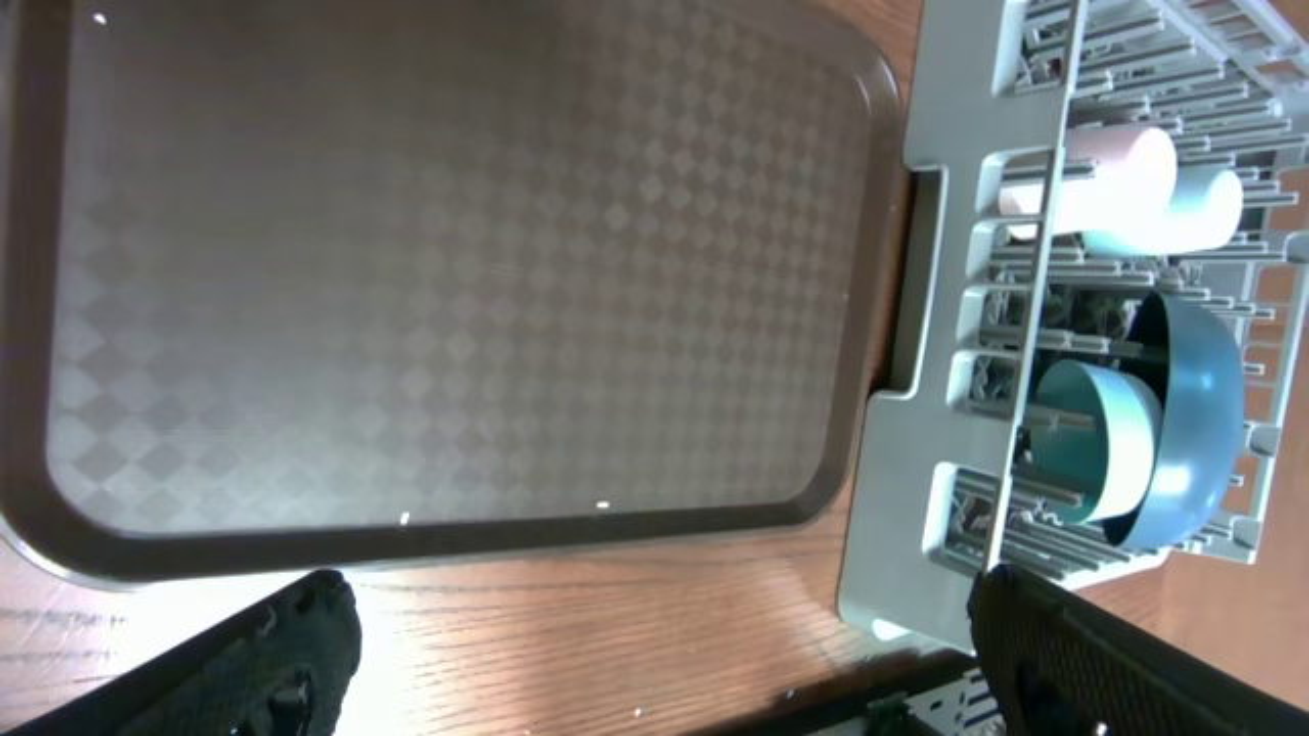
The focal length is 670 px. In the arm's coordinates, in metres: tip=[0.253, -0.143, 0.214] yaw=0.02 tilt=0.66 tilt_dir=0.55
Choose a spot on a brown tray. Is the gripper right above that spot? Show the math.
Brown tray: at (442, 254)
Spot straight below the gripper: (358, 384)
Gap right in the image ≈ 0.036 m
Gap up in the image ≈ 0.055 m
Image right, in the arm's axes = (cos(yaw), sin(yaw)) = (cos(0.02), sin(0.02)) = (1.000, 0.020)
Image up, in the arm's axes = (-sin(yaw), cos(yaw)) = (-0.020, 1.000)
Move = gap right × image right + gap up × image up = 0.036 × (1.000, 0.020) + 0.055 × (-0.020, 1.000) = (0.035, 0.056) m
New position = tip + move = (0.253, -0.143) + (0.035, 0.056) = (0.288, -0.087) m
Length of the move = √(0.035² + 0.056²) = 0.066 m
Lined up (within 0.02 m)? 0.066 ≥ 0.02, so no
